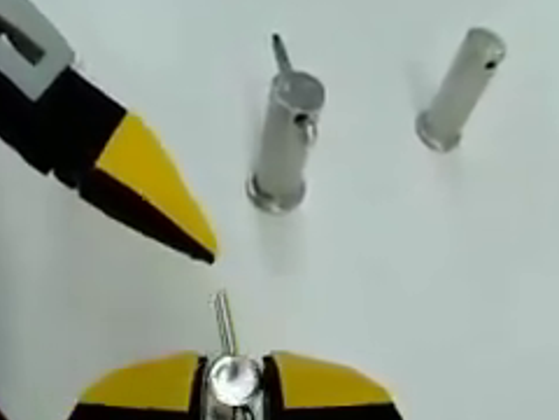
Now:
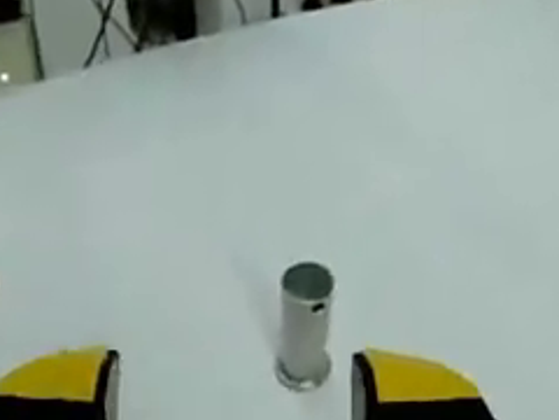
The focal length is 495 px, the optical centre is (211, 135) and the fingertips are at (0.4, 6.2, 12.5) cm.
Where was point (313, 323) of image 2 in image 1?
[477, 80]
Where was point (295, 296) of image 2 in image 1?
[478, 53]
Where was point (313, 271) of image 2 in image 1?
[493, 40]
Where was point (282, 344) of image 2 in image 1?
[435, 98]
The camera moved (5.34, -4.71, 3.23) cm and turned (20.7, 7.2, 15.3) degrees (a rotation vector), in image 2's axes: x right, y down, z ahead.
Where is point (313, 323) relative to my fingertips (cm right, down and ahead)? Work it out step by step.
In image 1: (477, 80)
Lens distortion: too large to triangulate
Depth by eye ≈ 17.3 cm
Right of the camera ≈ 3.8 cm
Down from the camera ≈ 7.0 cm
Offset = (right, down, depth) - fingertips = (3.8, 7.0, 17.3) - (0.4, 6.2, 12.5) = (3.4, 0.8, 4.8) cm
Between the fingers? no
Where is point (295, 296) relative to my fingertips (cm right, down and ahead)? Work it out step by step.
In image 1: (478, 53)
Lens distortion: too large to triangulate
Depth by eye ≈ 16.9 cm
Right of the camera ≈ 3.0 cm
Down from the camera ≈ 5.8 cm
Offset = (right, down, depth) - fingertips = (3.0, 5.8, 16.9) - (0.4, 6.2, 12.5) = (2.6, -0.4, 4.4) cm
Between the fingers? no
